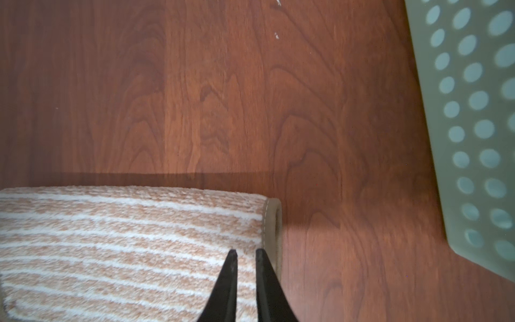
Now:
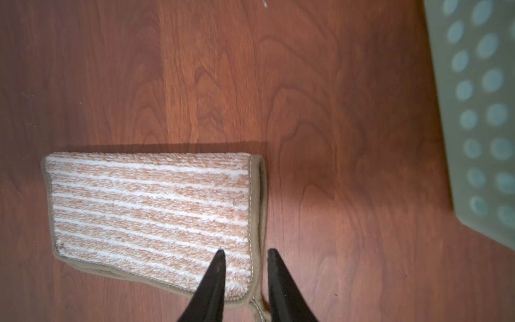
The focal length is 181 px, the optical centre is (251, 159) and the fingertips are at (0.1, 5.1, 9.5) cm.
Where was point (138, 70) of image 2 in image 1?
[135, 80]
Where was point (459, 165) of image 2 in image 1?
[452, 199]
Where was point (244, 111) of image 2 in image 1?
[251, 134]
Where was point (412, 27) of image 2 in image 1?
[405, 75]
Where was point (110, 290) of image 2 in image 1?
out of view
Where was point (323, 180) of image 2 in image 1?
[329, 208]
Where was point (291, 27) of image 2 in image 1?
[301, 60]
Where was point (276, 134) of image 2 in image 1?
[283, 159]
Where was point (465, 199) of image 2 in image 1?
[459, 231]
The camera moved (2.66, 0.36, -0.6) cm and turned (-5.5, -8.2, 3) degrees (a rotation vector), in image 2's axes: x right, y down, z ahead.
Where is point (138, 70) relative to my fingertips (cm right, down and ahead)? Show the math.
Match in image 1: (135, 80)
Lens distortion: small
Corrected for the turn = (135, 80) rotated by (5.5, 8.2, -3) degrees = (160, 71)
Shift in x = 160 − 138 = 22 px
Pixels from centre = 160 − 251 = -91 px
Depth = (focal length × move right − pixels from centre × move ahead) / shift = (181 × 2.66 − (-91) × (-0.6)) / 22 = (481.46 − 54.6) / 22 = 426.86 / 22 = 19.4 cm
Right of the camera ≈ -12.2 cm
Down from the camera ≈ -8.9 cm
Offset = (right, down, depth) − fingertips = (-12.2, -8.9, 19.4) − (0.1, 5.1, 9.5) = (-12.3, -14.0, 9.9) cm
Would closing now pinch that exact spot? no
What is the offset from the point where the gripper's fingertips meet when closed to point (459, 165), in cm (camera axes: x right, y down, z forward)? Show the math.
Match in image 1: (452, 199)
Lens distortion: small
Corrected for the turn = (452, 199) rotated by (5.5, 8.2, -3) degrees = (519, 174)
Shift in x = 519 − 459 = 60 px
Pixels from centre = 519 − 251 = 268 px
Depth = (focal length × move right − pixels from centre × move ahead) / shift = (181 × 2.66 − 268 × (-0.6)) / 60 = (481.46 − (-160.8)) / 60 = 642.26 / 60 = 10.7 cm
Right of the camera = (x − centre x) × depth / focal length = (459 − 251) × 10.7 / 181 = 12.3 cm
Down from the camera = (y − centre y) × depth / focal length = (165 − 159) × 10.7 / 181 = 0.4 cm
Offset = (right, down, depth) − fingertips = (12.3, 0.4, 10.7) − (0.1, 5.1, 9.5) = (12.2, -4.7, 1.2) cm
Would closing now pinch that exact spot? no
